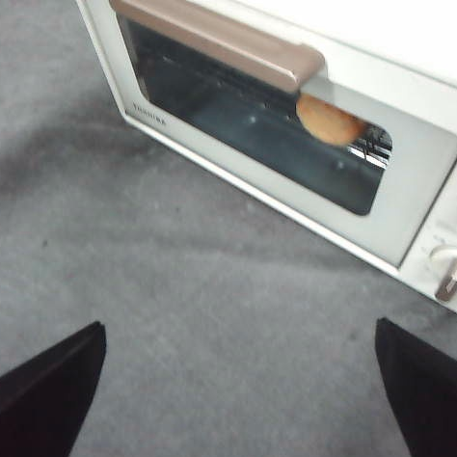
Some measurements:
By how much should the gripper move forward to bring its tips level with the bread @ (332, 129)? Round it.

Around 7 inches

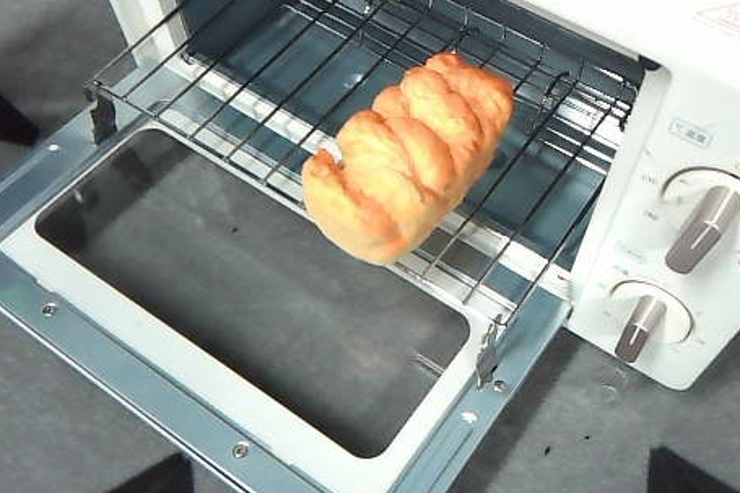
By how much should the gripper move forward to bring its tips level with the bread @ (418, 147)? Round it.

Around 8 inches

